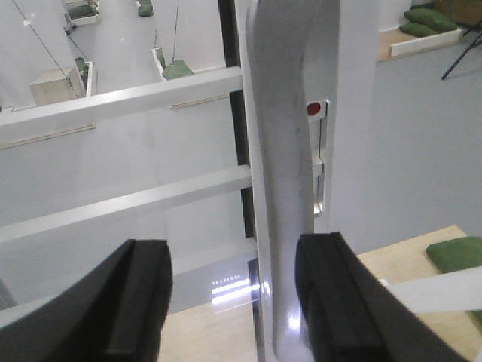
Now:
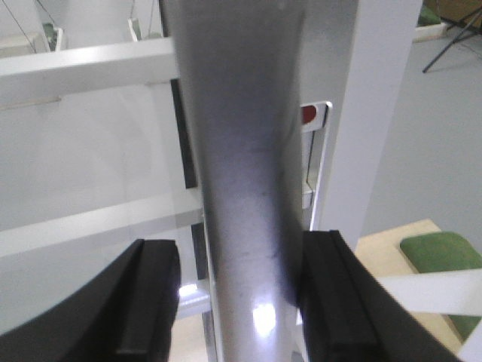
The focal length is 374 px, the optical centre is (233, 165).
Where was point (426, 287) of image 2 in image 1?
[449, 287]
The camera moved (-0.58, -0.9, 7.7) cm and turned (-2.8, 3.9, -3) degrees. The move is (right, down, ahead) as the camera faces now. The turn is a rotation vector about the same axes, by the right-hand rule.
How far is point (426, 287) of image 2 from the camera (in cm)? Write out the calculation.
Match in image 1: (449, 287)
Lens distortion: small
With the camera's turn undone = (449, 287) rotated by (2.8, -3.9, 3) degrees = (408, 273)
Shift in x = 408 - 426 = -18 px
Pixels from centre = 408 - 233 = 175 px
Depth = (focal length · move right - pixels from centre · move ahead) / shift = (374 · (-0.58) - 175 · 7.7) / (-18) = (-216.92 - 1347.5) / (-18) = -1564.42 / (-18) = 86.9 cm
